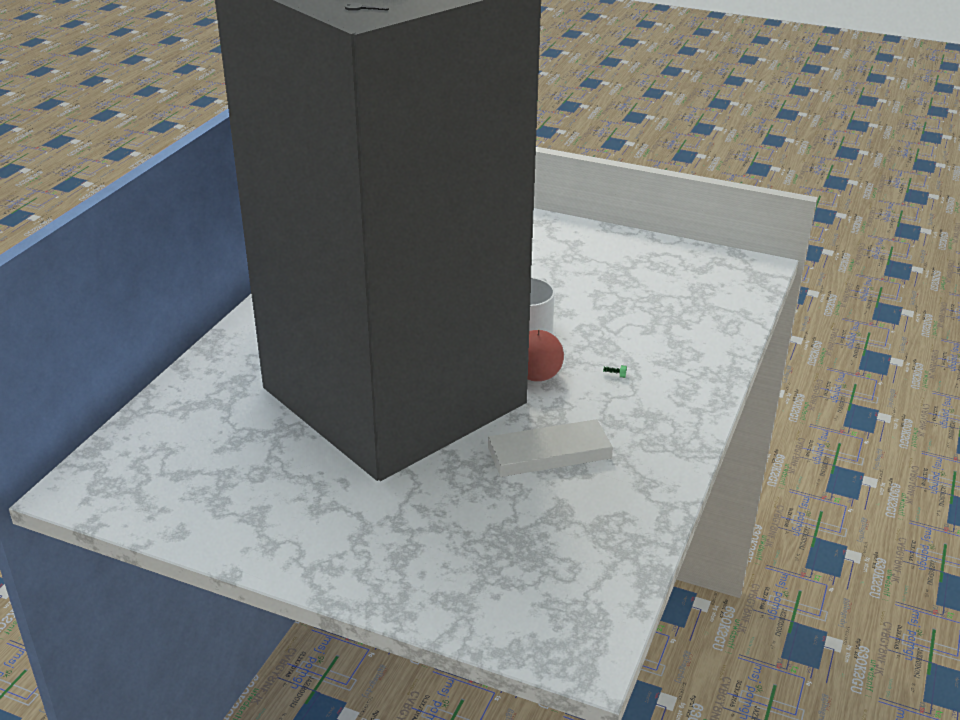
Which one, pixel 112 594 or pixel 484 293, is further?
pixel 112 594

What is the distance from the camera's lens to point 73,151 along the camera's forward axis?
4415 millimetres

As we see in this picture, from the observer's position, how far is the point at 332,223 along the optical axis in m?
1.388

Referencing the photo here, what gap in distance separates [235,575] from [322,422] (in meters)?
0.282

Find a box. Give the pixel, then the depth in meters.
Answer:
(549, 447), 1.586 meters

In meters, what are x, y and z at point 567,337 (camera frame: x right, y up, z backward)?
(0.140, 0.036, -1.849)

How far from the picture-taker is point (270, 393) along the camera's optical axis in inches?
67.67

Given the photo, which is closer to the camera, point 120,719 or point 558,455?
point 558,455

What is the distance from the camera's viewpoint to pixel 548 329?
1.824m

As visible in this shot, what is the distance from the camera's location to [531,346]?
170.7cm

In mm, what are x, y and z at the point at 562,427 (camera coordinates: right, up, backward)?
(116, -95, -1623)

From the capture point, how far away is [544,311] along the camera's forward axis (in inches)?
70.68

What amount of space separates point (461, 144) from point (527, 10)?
0.173 meters

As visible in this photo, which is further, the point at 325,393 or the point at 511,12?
the point at 325,393

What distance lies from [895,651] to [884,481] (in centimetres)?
55.8

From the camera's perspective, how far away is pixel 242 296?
1.970 m

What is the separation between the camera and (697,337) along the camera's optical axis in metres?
1.852

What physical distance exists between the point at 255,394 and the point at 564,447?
0.473 m
